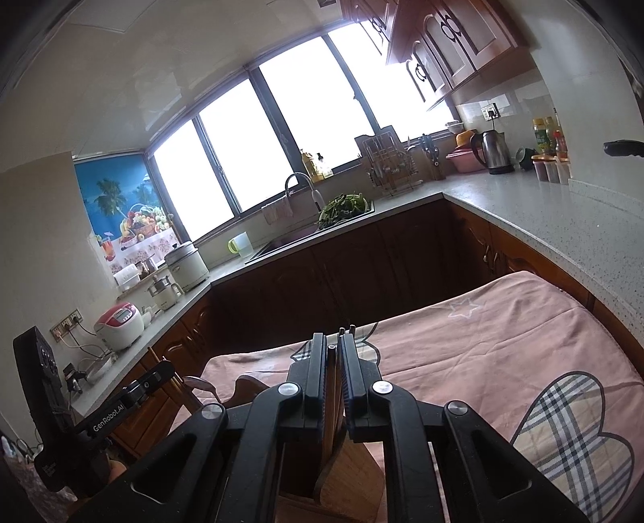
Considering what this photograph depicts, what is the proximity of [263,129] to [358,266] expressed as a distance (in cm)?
139.4

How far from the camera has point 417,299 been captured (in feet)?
4.169

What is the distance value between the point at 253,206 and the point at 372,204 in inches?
42.32

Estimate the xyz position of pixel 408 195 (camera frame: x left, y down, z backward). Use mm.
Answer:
(-433, -430, -1232)

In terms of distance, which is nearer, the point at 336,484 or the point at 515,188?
the point at 336,484

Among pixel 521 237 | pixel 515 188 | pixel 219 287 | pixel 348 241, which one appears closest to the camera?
pixel 521 237

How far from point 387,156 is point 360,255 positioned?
2.121 ft

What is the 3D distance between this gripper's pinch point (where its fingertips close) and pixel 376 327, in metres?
0.350

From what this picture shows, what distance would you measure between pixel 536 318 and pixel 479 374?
134 mm

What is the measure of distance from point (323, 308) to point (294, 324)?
0.220 m

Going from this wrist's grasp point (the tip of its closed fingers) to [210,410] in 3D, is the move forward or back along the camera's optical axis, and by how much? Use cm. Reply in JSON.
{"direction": "back", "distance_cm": 6.6}

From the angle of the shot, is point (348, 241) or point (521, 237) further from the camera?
point (348, 241)

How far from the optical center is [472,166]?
1.154 metres

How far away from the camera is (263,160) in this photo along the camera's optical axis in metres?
1.816

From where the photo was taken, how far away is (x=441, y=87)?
91.0 centimetres

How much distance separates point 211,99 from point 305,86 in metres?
0.837

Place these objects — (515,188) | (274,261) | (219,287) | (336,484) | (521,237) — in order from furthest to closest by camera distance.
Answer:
1. (219,287)
2. (274,261)
3. (515,188)
4. (521,237)
5. (336,484)

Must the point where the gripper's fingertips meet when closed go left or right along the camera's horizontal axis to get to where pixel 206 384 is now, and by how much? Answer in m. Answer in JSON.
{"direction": "left", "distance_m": 0.112}

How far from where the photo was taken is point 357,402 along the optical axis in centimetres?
7.3

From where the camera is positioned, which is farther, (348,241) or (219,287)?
(219,287)

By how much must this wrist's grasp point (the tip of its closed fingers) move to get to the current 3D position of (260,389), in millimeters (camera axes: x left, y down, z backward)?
(52, 50, -42)

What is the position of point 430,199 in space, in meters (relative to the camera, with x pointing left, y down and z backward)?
(-0.476, -0.353, -1.043)

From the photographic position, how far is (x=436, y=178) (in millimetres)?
1321

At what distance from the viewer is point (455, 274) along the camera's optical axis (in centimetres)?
115.6

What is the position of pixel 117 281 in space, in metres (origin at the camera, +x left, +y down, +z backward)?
(1.446, 0.040, -1.252)

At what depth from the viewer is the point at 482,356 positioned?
0.936 feet

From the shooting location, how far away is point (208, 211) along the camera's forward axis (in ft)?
6.745
